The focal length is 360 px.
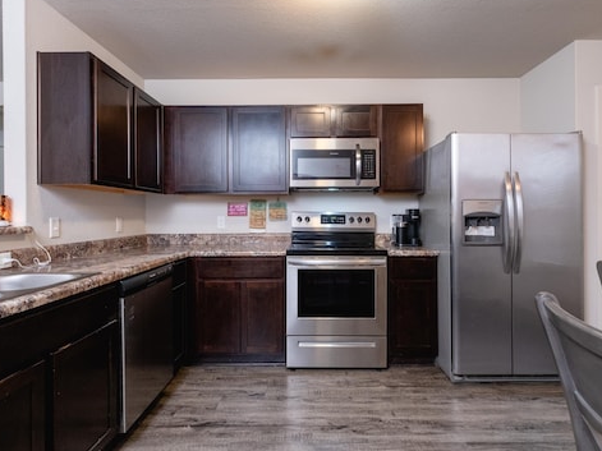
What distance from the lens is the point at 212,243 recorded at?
348cm

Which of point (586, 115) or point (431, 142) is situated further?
point (431, 142)

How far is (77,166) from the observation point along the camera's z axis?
208 cm

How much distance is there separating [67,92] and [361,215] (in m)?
2.41

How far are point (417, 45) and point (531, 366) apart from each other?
2.51 metres

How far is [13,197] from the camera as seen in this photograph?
2.04 meters

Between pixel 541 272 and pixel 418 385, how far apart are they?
1.18 m

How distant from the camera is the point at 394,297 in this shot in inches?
112

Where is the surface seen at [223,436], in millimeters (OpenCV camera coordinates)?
(-420, 1139, 1992)

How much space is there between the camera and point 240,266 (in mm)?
2843

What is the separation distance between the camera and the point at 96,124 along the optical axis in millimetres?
2080

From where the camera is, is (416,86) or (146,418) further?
(416,86)

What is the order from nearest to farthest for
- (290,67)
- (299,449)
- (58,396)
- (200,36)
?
1. (58,396)
2. (299,449)
3. (200,36)
4. (290,67)

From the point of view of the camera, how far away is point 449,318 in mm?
2627

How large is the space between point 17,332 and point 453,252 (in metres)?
2.43

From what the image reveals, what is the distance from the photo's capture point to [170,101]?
3.46 m

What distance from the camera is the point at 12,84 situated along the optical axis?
2.00m

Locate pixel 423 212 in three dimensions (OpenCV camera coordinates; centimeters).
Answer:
(110, -12, 317)

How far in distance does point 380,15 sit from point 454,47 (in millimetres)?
829

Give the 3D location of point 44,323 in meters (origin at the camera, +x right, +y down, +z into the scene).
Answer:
(-0.94, 0.36, 1.34)

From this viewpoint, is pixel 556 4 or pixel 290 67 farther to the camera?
pixel 290 67

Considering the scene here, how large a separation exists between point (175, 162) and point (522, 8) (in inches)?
110

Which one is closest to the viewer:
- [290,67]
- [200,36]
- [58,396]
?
[58,396]
